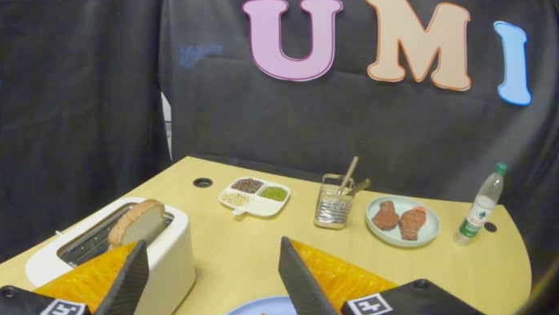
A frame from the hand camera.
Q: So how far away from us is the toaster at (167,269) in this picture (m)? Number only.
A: 0.286
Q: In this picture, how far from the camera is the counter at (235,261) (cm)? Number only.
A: 48.6
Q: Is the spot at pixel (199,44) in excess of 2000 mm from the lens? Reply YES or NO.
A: NO
